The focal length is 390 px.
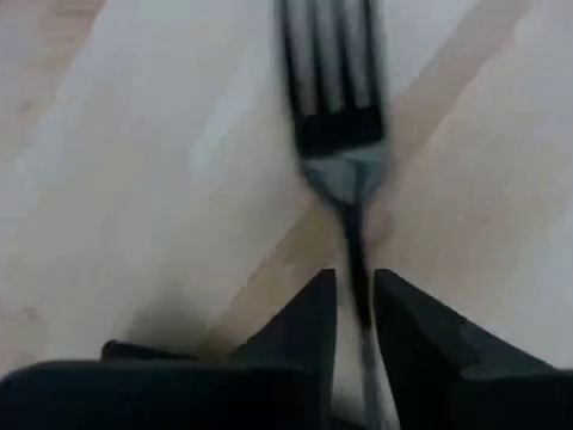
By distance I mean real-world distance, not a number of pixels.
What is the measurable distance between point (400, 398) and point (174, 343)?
0.260 feet

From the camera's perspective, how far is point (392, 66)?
9.8 cm

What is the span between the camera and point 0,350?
12.4 cm

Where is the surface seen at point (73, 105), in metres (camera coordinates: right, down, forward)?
(-0.057, -0.029, 0.106)

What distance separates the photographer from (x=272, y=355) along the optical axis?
5.8 centimetres

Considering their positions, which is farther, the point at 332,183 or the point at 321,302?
the point at 332,183

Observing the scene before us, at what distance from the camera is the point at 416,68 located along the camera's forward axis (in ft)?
0.321

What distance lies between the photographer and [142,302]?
118mm

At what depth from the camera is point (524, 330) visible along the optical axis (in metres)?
0.112

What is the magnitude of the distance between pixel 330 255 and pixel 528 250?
0.057m

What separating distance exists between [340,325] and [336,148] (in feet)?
0.174

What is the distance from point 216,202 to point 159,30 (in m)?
0.046

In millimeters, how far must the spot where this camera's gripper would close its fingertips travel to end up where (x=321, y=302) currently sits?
32

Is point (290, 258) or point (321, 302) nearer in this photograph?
point (321, 302)

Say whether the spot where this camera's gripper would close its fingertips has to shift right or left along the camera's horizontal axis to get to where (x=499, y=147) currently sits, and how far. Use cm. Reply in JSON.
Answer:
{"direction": "right", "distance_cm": 4.1}

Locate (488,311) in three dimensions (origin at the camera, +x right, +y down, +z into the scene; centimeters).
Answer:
(6.0, 2.9, 11.1)

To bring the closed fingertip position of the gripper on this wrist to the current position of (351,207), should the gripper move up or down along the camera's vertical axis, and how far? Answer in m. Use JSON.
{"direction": "up", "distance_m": 0.022}

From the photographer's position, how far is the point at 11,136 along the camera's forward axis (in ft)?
0.357

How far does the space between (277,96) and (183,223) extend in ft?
0.145

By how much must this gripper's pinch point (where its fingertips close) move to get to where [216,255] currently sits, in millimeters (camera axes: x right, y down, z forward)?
(-36, -9, 4)

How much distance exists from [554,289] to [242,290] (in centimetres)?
9.2

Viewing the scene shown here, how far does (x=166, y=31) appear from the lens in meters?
0.100

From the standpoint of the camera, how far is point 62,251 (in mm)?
115

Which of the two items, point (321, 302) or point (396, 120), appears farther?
point (396, 120)

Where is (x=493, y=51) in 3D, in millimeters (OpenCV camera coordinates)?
(53, -42, 95)
